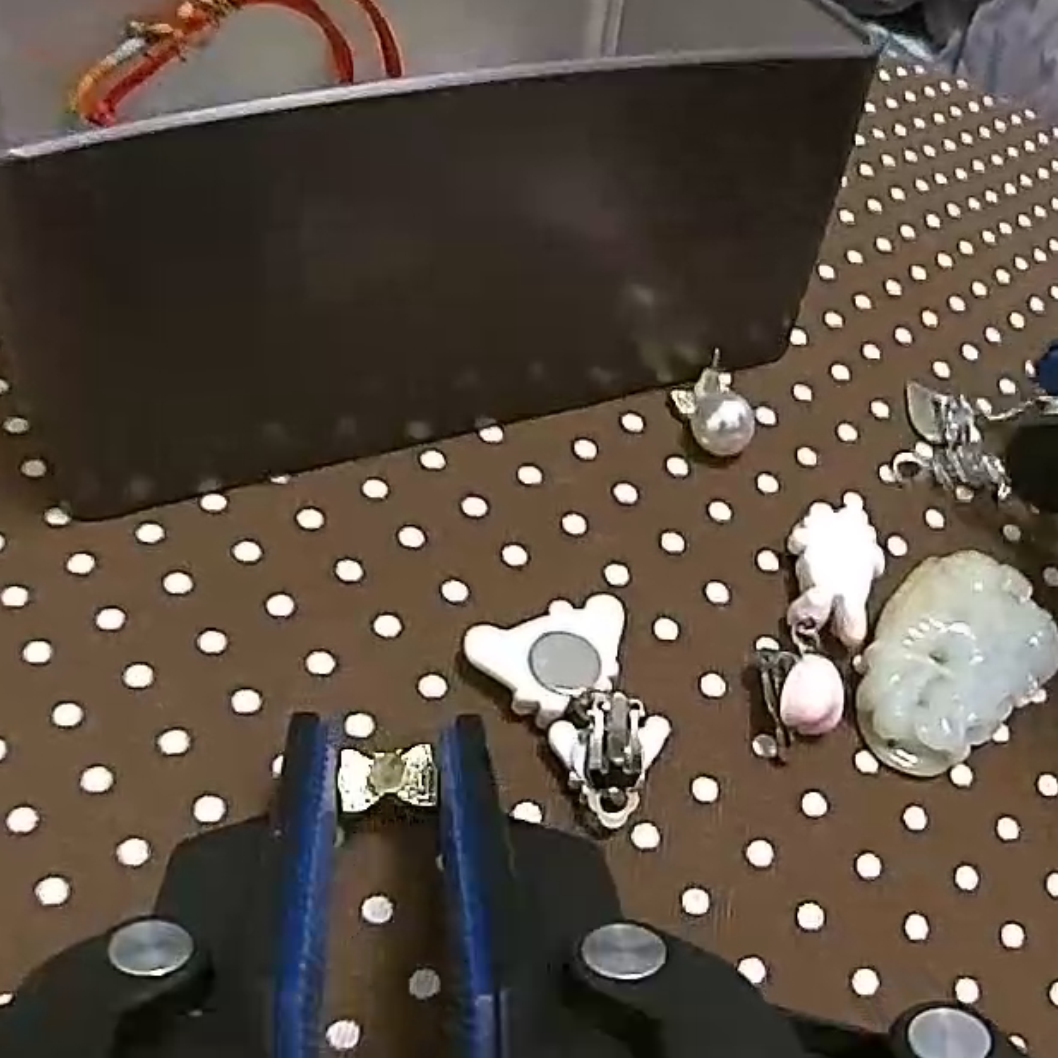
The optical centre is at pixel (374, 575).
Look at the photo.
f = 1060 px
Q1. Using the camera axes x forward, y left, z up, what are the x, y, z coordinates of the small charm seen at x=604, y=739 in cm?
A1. (13.4, -2.9, -3.3)

